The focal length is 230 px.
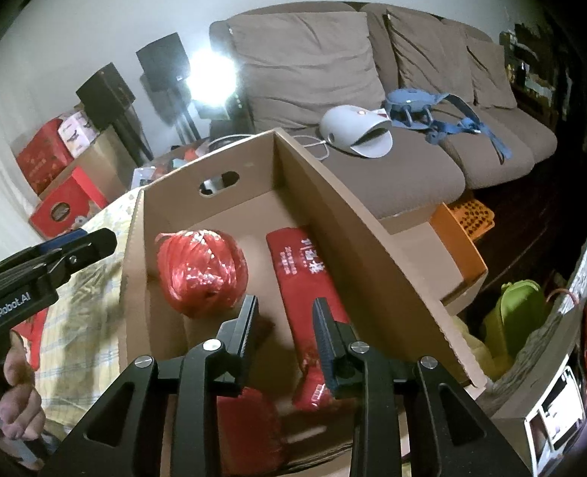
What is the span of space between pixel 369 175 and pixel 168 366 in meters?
0.574

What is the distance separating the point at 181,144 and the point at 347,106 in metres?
0.864

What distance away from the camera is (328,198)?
0.235 metres

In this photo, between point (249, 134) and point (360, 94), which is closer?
point (249, 134)

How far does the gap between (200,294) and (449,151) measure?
0.775m

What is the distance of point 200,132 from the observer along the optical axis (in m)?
0.991

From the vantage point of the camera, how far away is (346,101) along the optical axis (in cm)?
70.3

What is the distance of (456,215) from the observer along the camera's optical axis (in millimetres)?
749

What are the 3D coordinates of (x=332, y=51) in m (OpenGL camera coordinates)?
(0.150, 0.677, -0.633)

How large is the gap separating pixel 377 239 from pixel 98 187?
0.946 metres

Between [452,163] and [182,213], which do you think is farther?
[452,163]

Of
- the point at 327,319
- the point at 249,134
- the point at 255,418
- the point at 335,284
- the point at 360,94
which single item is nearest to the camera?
the point at 327,319

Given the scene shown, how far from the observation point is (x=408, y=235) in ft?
2.046

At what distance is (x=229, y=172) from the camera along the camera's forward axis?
378mm

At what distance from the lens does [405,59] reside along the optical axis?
27.61 inches

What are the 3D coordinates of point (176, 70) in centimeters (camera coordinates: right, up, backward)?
(-44.7, 65.9, -64.3)

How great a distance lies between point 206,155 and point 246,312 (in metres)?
0.285

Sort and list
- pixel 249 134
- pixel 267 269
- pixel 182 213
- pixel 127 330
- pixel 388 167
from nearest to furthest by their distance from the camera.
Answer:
1. pixel 127 330
2. pixel 267 269
3. pixel 182 213
4. pixel 249 134
5. pixel 388 167

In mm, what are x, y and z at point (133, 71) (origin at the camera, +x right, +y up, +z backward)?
(-725, 776, -662)

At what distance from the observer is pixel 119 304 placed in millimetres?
168

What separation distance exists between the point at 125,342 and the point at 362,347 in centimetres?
18.4

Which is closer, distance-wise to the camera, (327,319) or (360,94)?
(327,319)

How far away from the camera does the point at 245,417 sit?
0.128 meters
